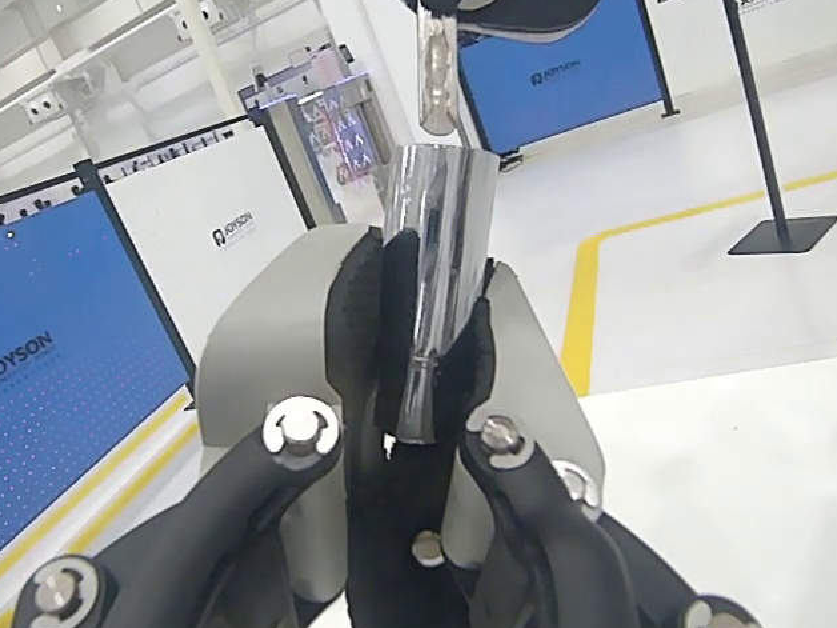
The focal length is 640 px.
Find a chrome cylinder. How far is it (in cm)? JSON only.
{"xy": [443, 186], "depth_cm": 10.8}
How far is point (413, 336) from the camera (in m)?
0.11
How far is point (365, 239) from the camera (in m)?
0.11
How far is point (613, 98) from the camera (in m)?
4.96
